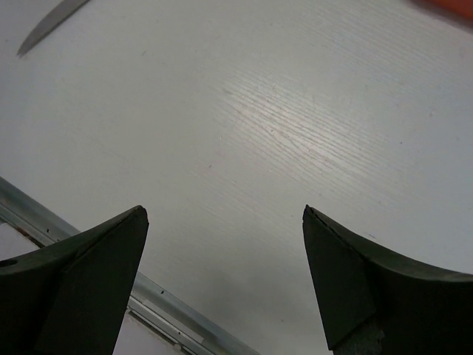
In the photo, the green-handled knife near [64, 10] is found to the left of the gripper.
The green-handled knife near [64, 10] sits 325 mm from the camera.
